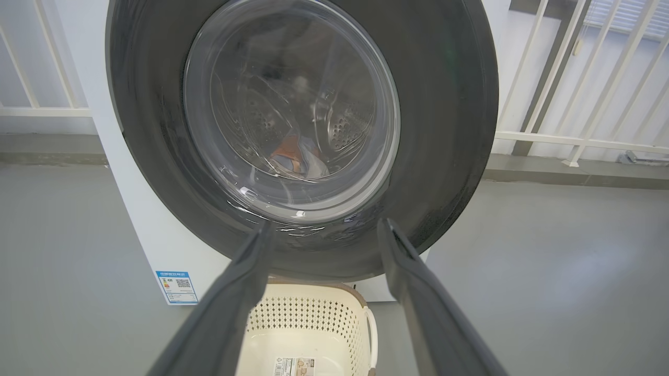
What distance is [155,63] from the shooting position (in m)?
0.29

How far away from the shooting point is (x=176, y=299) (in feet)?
1.73

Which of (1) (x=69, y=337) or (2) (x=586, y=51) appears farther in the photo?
(2) (x=586, y=51)

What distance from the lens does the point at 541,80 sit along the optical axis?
1.14 meters

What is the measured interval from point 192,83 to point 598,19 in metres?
1.53

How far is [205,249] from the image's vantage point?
460 mm

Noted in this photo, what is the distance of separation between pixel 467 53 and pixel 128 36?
13.59 inches

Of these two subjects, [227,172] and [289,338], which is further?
[289,338]

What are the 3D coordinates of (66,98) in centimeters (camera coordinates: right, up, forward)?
(-103.3, 32.3, 93.1)

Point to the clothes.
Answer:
[297, 156]

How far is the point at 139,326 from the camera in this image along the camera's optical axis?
1.649ft

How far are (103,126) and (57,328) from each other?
0.47m

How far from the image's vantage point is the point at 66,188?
2.940 ft

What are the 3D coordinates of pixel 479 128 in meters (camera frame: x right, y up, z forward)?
(0.135, 0.049, 0.231)

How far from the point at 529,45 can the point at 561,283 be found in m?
0.98

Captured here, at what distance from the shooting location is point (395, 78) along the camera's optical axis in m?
0.25

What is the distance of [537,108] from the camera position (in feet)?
3.96

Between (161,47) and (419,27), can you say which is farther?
(161,47)

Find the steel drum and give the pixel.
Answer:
[342, 126]
